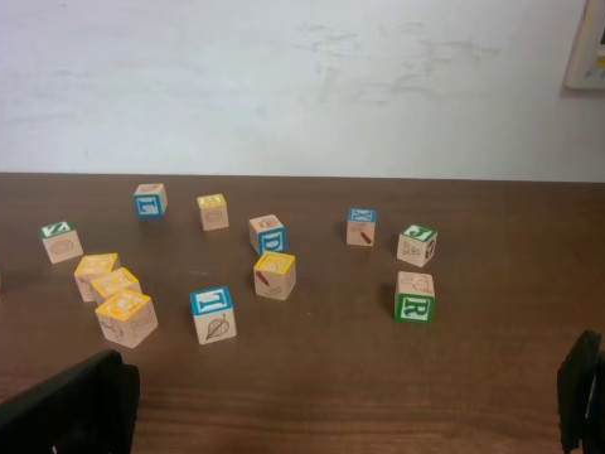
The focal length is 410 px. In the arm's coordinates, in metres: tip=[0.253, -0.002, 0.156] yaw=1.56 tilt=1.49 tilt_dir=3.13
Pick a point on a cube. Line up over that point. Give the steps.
Cube: at (211, 302)
Going straight down, the gripper lands: below the image
Offset right in the image: about -0.093 m
Offset up in the image: about 0.187 m
Image right, in the arm's axes = (cos(yaw), sin(yaw)) = (cos(1.56), sin(1.56)) = (0.011, 1.000)
Image up, in the arm's axes = (-sin(yaw), cos(yaw)) = (-1.000, 0.011)
Move = offset right * image right + offset up * image up = -0.093 * (0.011, 1.000) + 0.187 * (-1.000, 0.011) = (-0.188, -0.091) m
New position = tip + move = (0.253, -0.002) + (-0.188, -0.091) = (0.065, -0.093) m
Distance to move = sqrt((-0.188)^2 + (-0.091)^2) = 0.209 m
Lined up already (within 0.02 m)? 0.209 >= 0.02, so no
